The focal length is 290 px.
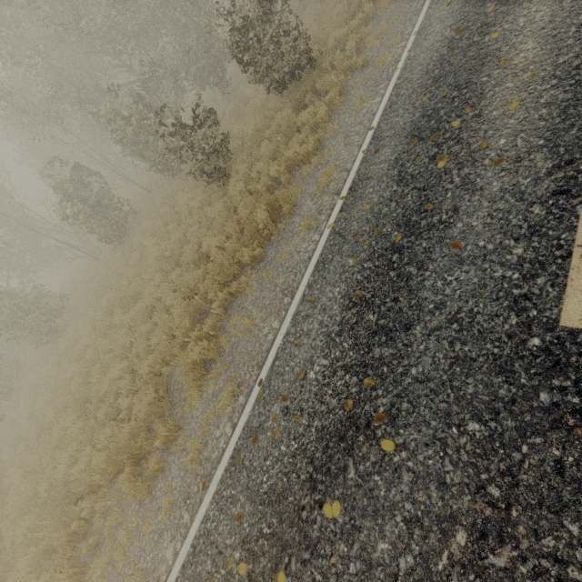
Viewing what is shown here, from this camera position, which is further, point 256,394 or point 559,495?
point 256,394

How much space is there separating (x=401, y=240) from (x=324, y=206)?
2536mm

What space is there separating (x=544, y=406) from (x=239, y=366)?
455 cm

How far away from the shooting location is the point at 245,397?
16.9 ft

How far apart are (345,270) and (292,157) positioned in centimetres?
514

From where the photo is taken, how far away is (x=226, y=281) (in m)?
7.41

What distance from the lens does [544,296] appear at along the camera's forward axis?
2.82 metres

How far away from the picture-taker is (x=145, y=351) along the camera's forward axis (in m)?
8.58

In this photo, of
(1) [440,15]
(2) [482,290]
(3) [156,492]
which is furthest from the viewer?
(1) [440,15]

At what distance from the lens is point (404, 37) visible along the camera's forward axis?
7.63 meters

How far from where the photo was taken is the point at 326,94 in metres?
9.27

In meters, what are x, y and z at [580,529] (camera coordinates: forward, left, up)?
(2.05, -2.04, -1.68)

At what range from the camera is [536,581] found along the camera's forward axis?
2.06 meters

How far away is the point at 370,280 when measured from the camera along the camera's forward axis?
433cm

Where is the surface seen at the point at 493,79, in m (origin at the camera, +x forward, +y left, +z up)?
(4.60, -3.20, 3.34)

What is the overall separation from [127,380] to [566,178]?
9954mm

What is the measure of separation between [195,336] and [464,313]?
564cm

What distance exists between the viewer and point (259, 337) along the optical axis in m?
5.72

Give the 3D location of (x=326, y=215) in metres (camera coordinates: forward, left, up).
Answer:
(6.16, -0.74, 1.61)

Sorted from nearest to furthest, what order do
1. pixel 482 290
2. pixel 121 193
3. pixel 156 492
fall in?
pixel 482 290 → pixel 156 492 → pixel 121 193

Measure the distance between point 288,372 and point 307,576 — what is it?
7.55 ft
